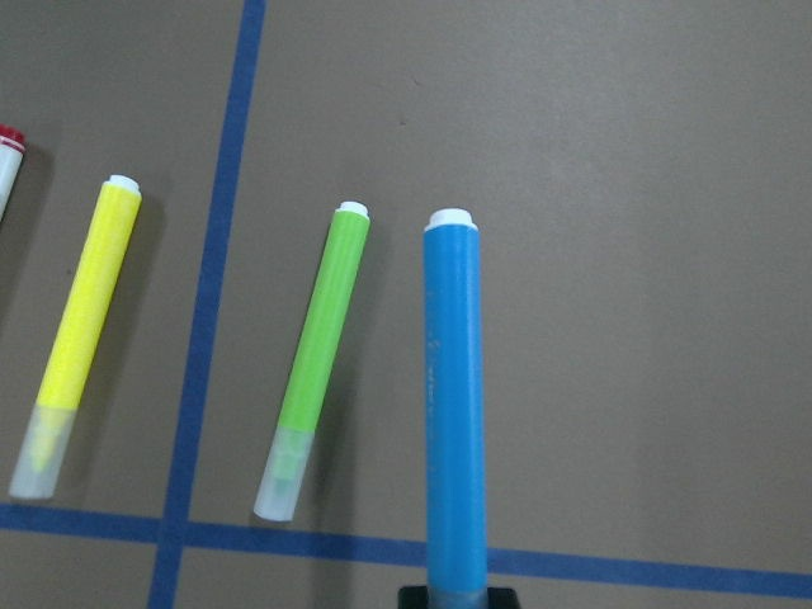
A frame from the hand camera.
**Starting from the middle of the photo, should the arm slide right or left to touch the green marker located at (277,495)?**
left

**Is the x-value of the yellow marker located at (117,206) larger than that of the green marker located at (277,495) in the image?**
no

